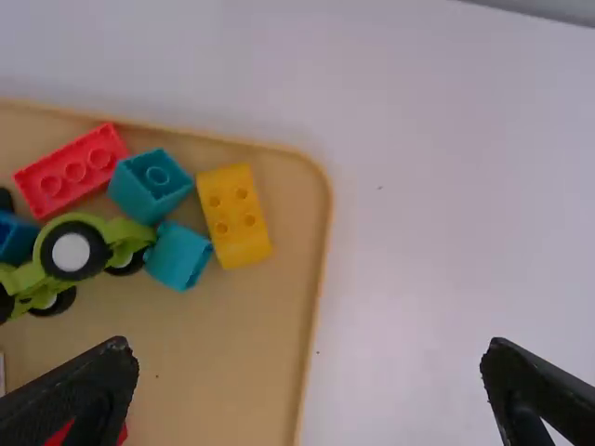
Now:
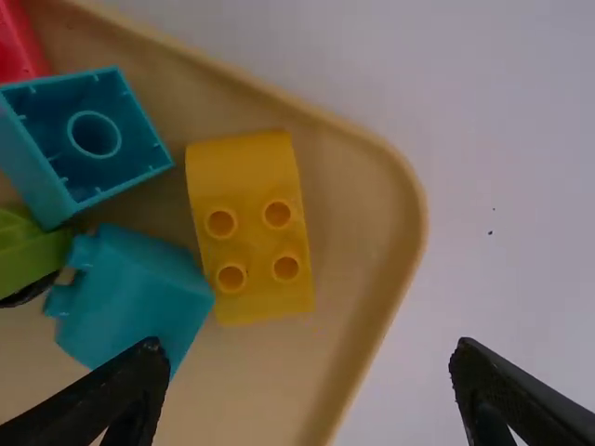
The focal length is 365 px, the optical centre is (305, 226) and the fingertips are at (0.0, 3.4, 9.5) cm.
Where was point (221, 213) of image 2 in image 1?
[214, 197]
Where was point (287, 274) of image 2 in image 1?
[250, 223]
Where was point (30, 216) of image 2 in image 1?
[136, 219]
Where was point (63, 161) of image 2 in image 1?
[148, 186]
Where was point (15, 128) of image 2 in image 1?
[127, 175]
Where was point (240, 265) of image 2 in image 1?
[225, 222]
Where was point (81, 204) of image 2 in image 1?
[158, 201]
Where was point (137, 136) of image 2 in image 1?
[175, 173]
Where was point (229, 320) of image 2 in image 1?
[226, 254]
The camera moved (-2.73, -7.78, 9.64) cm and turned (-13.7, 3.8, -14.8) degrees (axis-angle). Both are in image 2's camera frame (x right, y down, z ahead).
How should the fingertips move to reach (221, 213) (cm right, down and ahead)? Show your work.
In image 1: (214, 197)
Lens distortion: small
Corrected for the turn = (214, 197) rotated by (13.7, -3.8, 14.8) degrees = (205, 77)
Parallax in y = 77 - 213 = -136 px
Pixels from centre = 77 - 226 = -149 px
Depth = (focal length × move down - pixels from centre × move ahead) / parallax = (365 × (-7.78) - (-149) × 9.64) / (-136) = (-2839.7 - (-1436.36)) / (-136) = -1403.34 / (-136) = 10.3 cm
Right of the camera = (x - centre x) × depth / focal length = (221 - 305) × 10.3 / 365 = -2.4 cm
Down from the camera = (y - centre y) × depth / focal length = (213 - 226) × 10.3 / 365 = -0.4 cm
From the fingertips = (right, down, depth) - fingertips = (-2.4, -0.4, 10.3) - (0.0, 3.4, 9.5) = (-2.4, -3.8, 0.8) cm
Would closing now pinch that exact spot? no
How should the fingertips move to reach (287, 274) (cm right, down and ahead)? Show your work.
In image 1: (250, 223)
Lens distortion: small
Corrected for the turn = (250, 223) rotated by (13.7, -3.8, 14.8) degrees = (237, 116)
Parallax in y = 116 - 274 = -158 px
Pixels from centre = 116 - 226 = -110 px
Depth = (focal length × move down - pixels from centre × move ahead) / parallax = (365 × (-7.78) - (-110) × 9.64) / (-158) = (-2839.7 - (-1060.4)) / (-158) = -1779.3 / (-158) = 11.3 cm
Right of the camera = (x - centre x) × depth / focal length = (287 - 305) × 11.3 / 365 = -0.6 cm
Down from the camera = (y - centre y) × depth / focal length = (274 - 226) × 11.3 / 365 = 1.5 cm
From the fingertips = (right, down, depth) - fingertips = (-0.6, 1.5, 11.3) - (0.0, 3.4, 9.5) = (-0.6, -1.9, 1.8) cm
Would closing now pinch that exact spot? no
